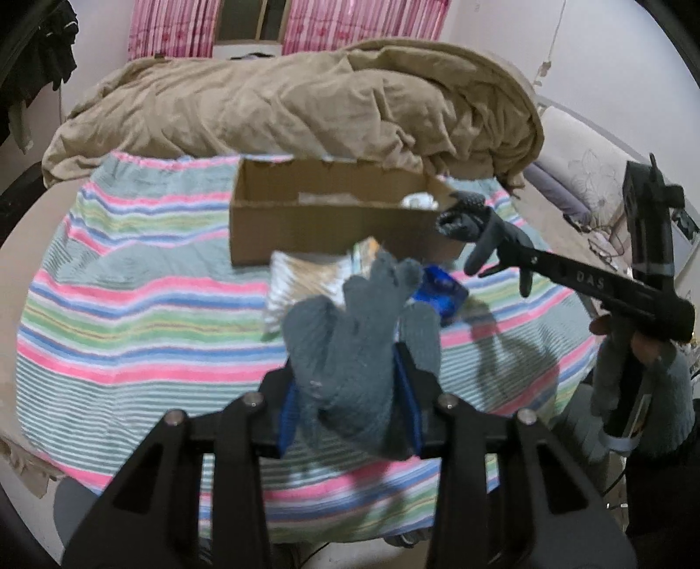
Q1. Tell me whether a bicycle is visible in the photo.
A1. No, there isn't one.

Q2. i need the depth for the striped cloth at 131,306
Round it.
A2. ~19 centimetres

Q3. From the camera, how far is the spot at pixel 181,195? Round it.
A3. ~31 centimetres

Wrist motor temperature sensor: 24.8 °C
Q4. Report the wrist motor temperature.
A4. 24.8 °C

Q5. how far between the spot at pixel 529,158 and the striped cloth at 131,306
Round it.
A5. ~87 centimetres

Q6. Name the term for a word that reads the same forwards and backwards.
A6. Such a word is called a palindrome.

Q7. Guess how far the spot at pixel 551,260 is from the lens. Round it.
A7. ~15 centimetres

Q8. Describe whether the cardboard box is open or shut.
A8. The cardboard box is open at the top.

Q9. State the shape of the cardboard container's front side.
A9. Its front side is roughly rectangular.

